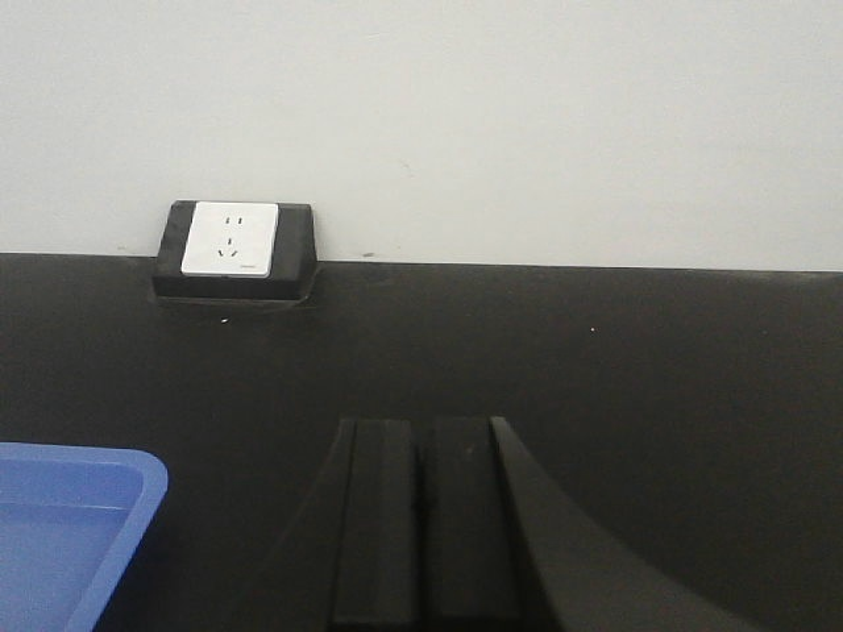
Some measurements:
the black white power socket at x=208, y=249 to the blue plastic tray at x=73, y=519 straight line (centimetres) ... 31
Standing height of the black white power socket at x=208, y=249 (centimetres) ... 6
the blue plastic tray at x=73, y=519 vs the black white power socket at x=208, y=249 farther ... black white power socket
